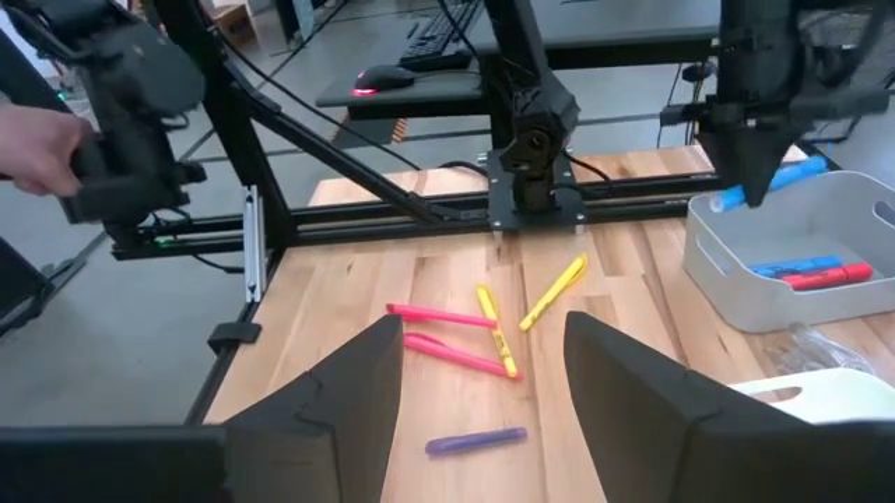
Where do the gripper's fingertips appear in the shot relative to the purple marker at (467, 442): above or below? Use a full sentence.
The gripper's fingertips appear above the purple marker at (467, 442) in the shot.
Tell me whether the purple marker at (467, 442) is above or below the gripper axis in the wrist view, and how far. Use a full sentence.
The up/down offset of the purple marker at (467, 442) from the tool axis, in the end effector's frame, is 23.7 cm down.
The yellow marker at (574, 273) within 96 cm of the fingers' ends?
yes
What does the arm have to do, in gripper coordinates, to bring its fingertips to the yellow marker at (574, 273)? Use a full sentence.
Measured from the fingertips in the gripper frame, the yellow marker at (574, 273) lies 14.3 cm right, 15.2 cm down and 39.6 cm forward.
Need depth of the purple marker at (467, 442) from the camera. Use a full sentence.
Relative to the camera, the purple marker at (467, 442) sits at a depth of 39.5 cm.
